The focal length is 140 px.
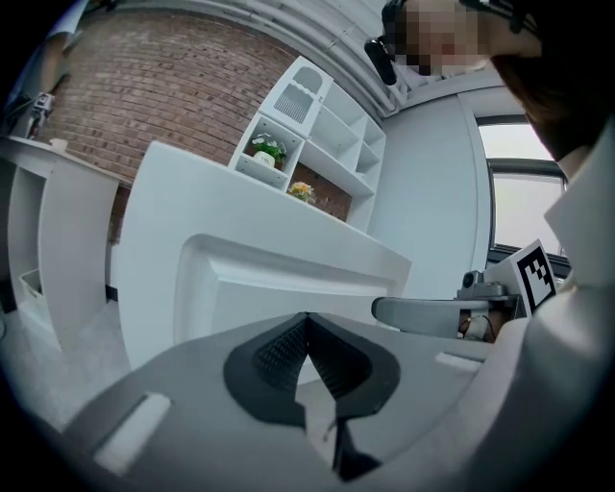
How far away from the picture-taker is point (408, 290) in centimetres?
105.1

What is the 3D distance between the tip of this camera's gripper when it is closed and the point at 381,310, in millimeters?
64

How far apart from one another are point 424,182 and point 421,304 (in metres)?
1.562

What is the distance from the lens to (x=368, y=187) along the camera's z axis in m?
1.035

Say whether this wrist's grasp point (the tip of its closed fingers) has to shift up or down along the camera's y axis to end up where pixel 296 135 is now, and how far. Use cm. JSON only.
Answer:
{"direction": "up", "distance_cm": 63.6}

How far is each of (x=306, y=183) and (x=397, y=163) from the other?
1.130 m

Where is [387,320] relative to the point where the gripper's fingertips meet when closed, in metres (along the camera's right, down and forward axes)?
(0.066, 0.017, 0.004)

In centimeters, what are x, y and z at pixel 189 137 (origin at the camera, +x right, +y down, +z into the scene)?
(-72.1, -65.0, 62.6)

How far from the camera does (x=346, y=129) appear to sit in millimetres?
873

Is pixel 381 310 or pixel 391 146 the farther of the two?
pixel 391 146

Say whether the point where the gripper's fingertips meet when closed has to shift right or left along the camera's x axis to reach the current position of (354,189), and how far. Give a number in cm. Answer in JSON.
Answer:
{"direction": "right", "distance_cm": 38.2}

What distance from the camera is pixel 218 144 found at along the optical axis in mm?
731

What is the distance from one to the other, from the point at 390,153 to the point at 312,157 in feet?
4.039

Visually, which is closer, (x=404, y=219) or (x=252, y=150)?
(x=252, y=150)

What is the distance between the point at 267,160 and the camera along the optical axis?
66.9cm

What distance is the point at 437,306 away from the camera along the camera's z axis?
0.293 feet

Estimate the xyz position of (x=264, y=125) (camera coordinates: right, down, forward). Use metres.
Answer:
(-0.224, -0.623, 0.626)

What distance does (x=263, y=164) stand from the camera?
62.5 cm

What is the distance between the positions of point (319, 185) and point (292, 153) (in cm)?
45.1

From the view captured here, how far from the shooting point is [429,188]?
3.484ft

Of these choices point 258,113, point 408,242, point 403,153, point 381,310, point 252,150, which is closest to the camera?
point 381,310

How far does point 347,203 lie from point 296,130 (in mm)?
857

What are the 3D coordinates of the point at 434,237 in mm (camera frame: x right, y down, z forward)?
(1050, -48, 975)

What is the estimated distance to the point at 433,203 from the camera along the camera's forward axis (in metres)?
1.017

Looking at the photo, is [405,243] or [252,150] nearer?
[252,150]

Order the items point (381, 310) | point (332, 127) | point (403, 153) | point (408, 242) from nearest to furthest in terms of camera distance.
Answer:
point (381, 310) < point (332, 127) < point (408, 242) < point (403, 153)

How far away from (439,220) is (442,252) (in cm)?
27.0
